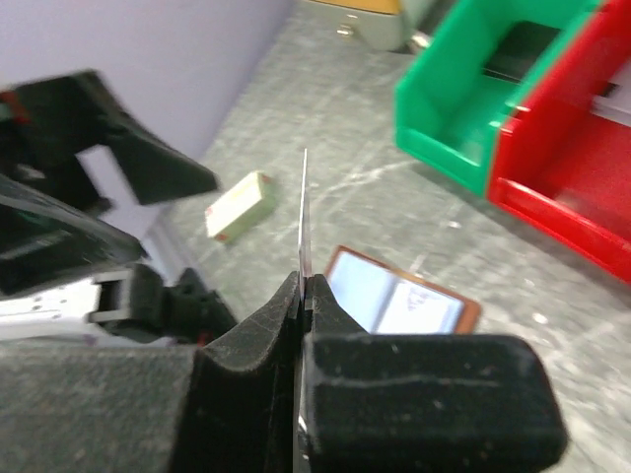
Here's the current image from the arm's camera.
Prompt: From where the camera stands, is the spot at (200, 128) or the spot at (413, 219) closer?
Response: The spot at (413, 219)

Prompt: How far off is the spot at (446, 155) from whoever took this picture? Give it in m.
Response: 0.353 meters

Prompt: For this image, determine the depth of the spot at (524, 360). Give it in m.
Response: 0.033 meters

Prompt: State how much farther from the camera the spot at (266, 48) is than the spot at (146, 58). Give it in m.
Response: 0.102 meters

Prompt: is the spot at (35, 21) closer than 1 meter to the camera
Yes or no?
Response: Yes

